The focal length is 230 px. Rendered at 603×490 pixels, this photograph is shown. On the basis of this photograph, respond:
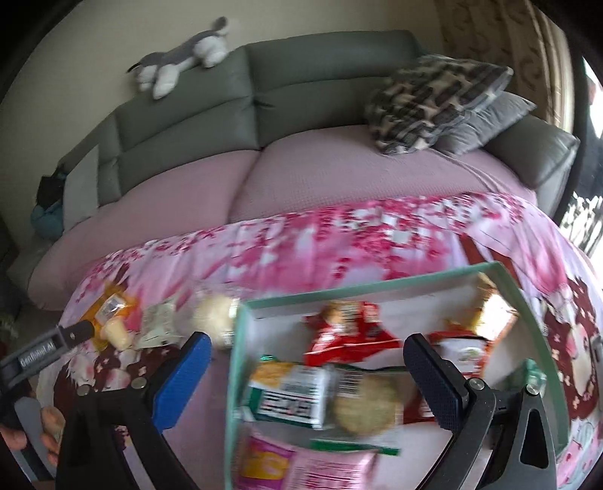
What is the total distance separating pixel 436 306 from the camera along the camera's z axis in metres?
0.21

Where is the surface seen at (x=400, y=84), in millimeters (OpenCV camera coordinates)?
(243, -464, 422)

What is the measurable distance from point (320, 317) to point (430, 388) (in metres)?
0.12

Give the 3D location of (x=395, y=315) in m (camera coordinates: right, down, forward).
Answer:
(0.090, 0.050, 0.216)

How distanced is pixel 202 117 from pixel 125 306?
0.88 metres

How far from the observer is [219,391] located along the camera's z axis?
0.19 meters

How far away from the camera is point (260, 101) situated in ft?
2.49

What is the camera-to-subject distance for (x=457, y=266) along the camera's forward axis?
24.4cm

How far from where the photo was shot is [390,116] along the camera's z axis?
0.44m

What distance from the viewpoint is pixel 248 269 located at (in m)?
0.30

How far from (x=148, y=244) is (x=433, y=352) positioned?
20.15 inches

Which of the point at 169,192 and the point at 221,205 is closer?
the point at 221,205

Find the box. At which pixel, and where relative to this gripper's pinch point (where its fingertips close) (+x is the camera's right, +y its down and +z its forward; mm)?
(377, 288), offset (69, -14, 90)

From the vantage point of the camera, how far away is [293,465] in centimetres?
11.1

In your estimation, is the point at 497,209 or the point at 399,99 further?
the point at 399,99

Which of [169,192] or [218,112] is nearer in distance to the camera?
[169,192]

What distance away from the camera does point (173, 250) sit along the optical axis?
1.177ft

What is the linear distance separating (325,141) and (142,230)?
55.4cm
